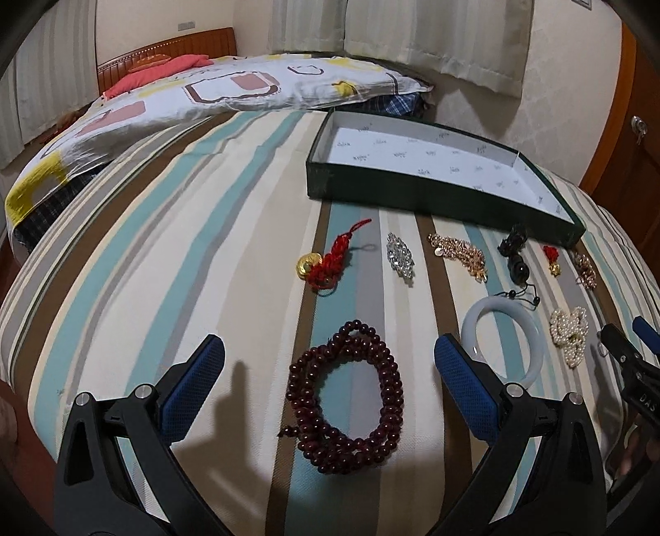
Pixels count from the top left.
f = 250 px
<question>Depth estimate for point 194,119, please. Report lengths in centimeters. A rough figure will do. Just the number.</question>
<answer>44</answer>
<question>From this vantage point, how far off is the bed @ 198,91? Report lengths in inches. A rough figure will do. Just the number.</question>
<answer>19</answer>
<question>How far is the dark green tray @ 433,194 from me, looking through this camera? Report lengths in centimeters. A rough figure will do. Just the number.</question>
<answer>20</answer>
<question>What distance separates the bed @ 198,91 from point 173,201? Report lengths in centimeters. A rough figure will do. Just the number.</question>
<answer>52</answer>
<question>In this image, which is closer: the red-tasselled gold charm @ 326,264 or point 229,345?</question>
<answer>point 229,345</answer>
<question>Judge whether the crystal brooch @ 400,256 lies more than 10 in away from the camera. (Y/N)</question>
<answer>N</answer>
